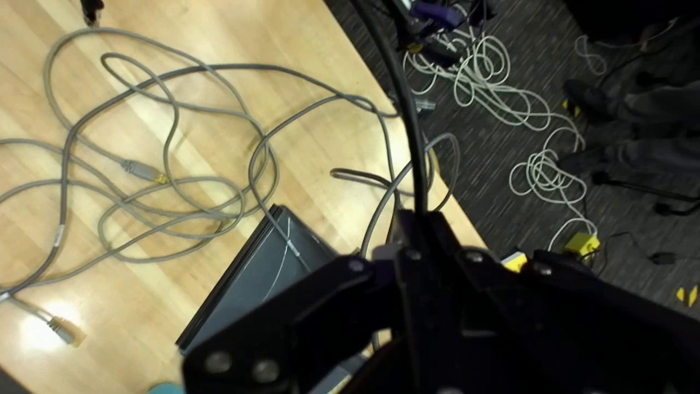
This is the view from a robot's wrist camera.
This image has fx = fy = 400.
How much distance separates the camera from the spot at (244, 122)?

Close to 0.537 metres.

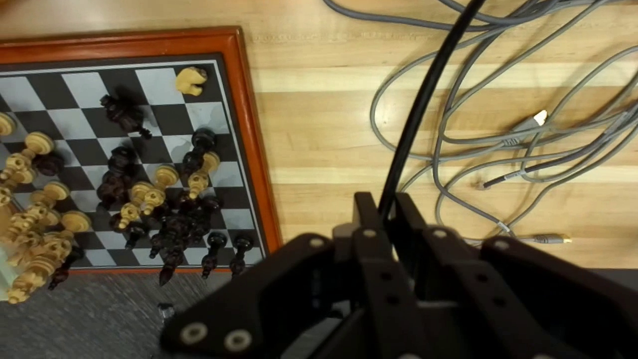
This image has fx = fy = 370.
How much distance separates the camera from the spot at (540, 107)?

Close to 0.393 metres.

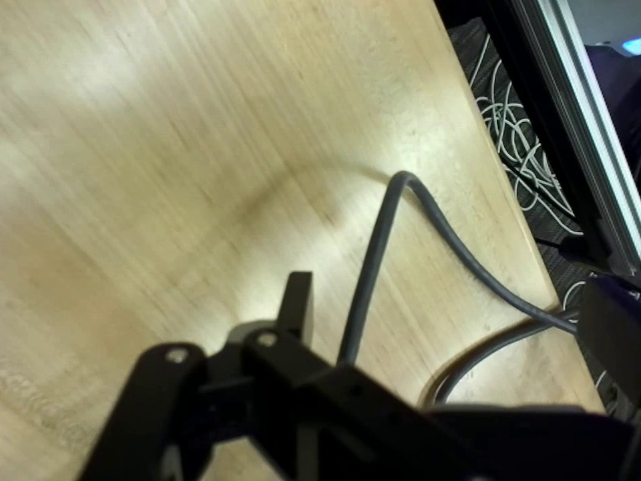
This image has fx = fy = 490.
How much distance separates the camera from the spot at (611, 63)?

Close to 0.403 metres.

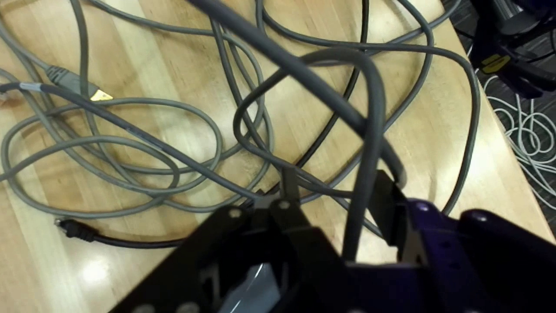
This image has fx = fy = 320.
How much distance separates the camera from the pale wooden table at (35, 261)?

Close to 0.259 metres.

